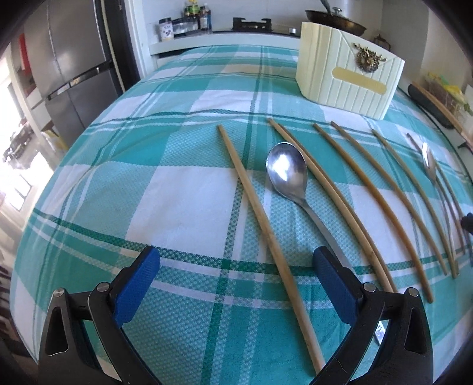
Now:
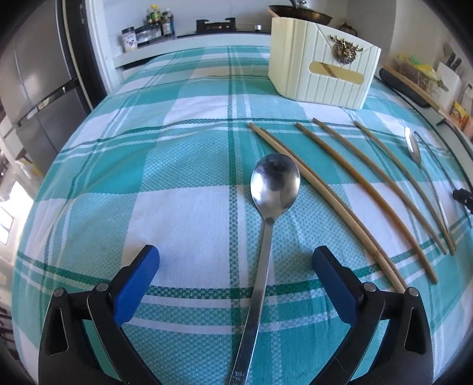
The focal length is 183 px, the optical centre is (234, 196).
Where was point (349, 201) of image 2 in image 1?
[353, 201]
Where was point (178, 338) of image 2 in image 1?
[165, 297]
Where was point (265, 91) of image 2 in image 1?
[290, 91]
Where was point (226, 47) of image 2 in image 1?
[259, 47]
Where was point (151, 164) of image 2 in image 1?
[173, 143]
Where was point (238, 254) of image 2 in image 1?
[236, 229]
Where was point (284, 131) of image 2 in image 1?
[300, 129]
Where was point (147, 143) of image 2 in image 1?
[172, 126]
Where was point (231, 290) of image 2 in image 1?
[222, 260]
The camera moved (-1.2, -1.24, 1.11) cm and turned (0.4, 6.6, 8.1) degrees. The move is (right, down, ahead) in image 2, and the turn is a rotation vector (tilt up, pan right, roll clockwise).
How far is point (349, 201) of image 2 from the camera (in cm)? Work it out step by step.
Match in image 1: (353, 201)
Lens distortion: too large to triangulate
Estimated depth ≈ 13.1 cm
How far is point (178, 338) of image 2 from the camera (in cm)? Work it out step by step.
Match in image 1: (165, 297)
Lens distortion: too large to triangulate
Estimated depth ≈ 7.8 cm
